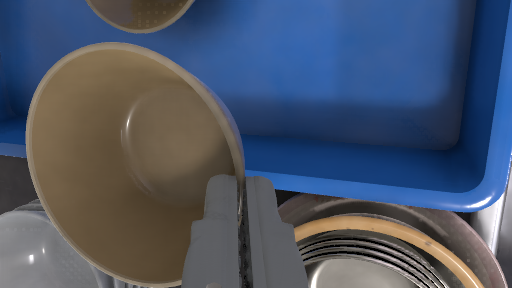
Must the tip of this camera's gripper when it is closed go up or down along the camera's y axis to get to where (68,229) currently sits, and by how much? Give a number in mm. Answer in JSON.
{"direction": "down", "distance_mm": 22}

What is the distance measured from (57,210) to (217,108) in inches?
4.21

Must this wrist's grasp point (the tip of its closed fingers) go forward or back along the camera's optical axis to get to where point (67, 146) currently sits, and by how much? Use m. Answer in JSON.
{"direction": "forward", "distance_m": 0.041}

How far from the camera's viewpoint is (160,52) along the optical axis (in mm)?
357

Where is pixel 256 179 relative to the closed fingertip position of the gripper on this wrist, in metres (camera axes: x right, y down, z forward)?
(0.007, -0.007, -0.007)

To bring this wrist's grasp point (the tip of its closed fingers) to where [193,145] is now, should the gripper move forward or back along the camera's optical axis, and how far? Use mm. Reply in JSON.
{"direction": "forward", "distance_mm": 51}

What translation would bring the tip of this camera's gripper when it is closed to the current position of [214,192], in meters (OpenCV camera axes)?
(-0.008, -0.003, -0.020)

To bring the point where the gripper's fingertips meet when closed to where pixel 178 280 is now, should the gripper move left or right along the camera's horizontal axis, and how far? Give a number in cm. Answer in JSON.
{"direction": "left", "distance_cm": 2.8}

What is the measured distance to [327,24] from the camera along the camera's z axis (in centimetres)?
30.3

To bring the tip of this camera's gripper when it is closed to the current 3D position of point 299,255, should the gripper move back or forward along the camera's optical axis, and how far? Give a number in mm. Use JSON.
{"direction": "back", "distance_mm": 54}

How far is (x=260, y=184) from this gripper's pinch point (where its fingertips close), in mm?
15

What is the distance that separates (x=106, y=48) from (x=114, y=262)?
103mm

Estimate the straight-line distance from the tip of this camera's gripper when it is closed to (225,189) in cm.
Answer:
1.9

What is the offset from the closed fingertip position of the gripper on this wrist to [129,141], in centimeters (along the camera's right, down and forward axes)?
(-6.4, -2.2, 6.3)

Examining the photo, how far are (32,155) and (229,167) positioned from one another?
0.094 m

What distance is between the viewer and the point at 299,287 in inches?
3.95

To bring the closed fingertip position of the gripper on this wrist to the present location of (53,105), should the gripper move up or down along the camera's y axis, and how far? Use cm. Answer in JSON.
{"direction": "up", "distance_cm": 3.8}

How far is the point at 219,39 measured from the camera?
33.5 cm

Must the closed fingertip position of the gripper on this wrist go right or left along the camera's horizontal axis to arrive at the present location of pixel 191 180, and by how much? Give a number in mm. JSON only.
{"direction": "left", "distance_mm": 28}

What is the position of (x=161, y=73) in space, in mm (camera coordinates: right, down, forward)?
(-45, -34, 198)
